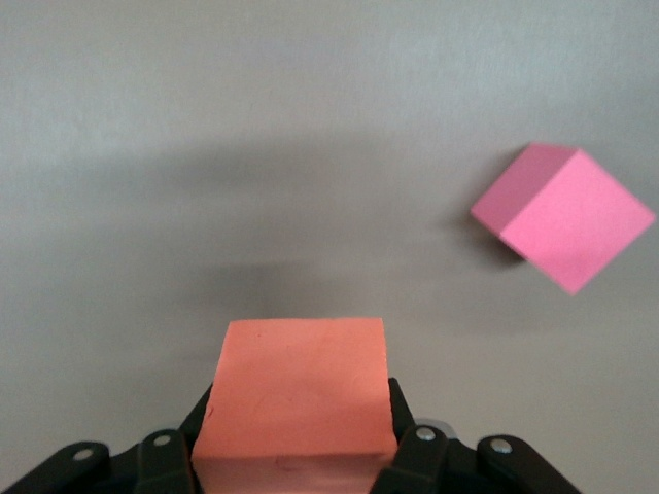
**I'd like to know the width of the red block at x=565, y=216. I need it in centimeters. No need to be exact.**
8 centimeters.

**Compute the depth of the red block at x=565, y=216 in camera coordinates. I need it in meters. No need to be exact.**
0.22 meters.

